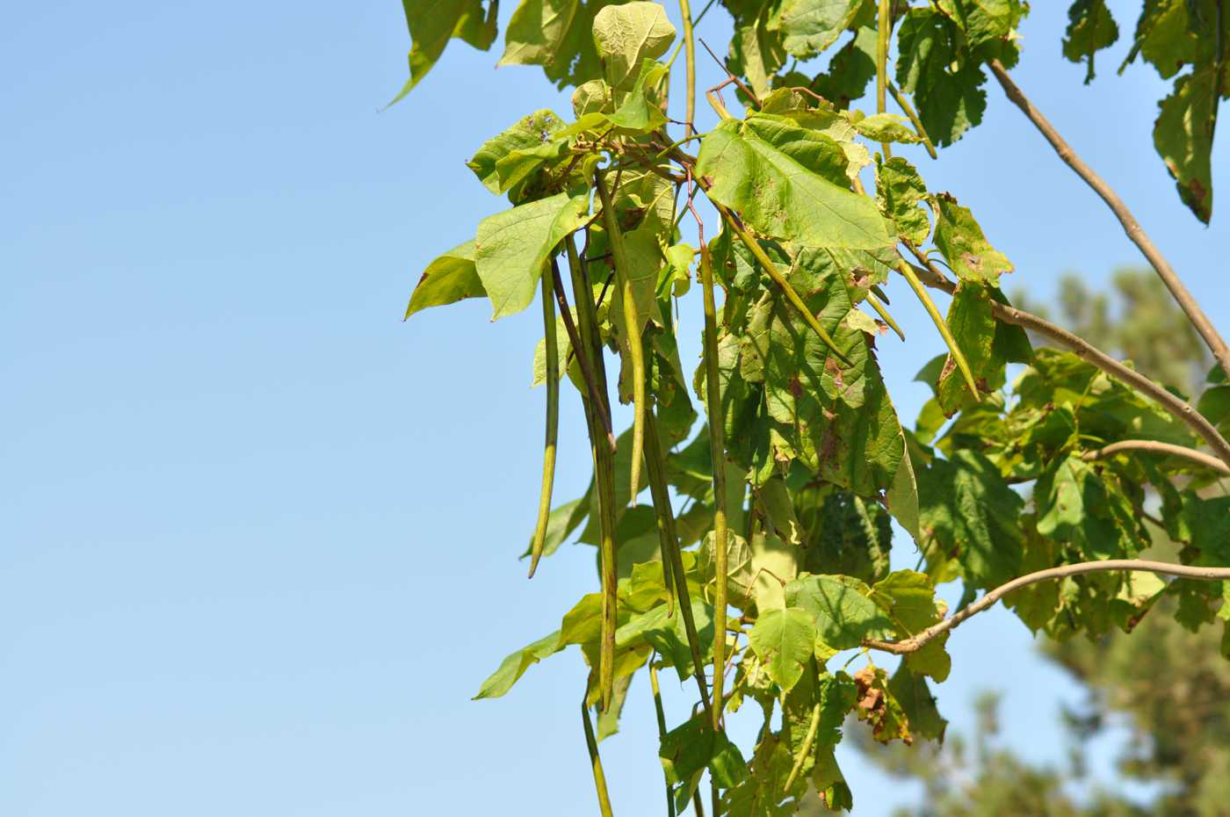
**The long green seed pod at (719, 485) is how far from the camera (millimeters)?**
About 1159 mm.

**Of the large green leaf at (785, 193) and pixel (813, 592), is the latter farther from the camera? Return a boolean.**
True

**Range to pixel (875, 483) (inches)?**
About 54.5 in.

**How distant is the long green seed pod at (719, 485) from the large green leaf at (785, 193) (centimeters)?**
About 17.1 cm.

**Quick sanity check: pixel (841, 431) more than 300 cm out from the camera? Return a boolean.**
False

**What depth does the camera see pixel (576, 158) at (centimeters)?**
About 123.0 cm.

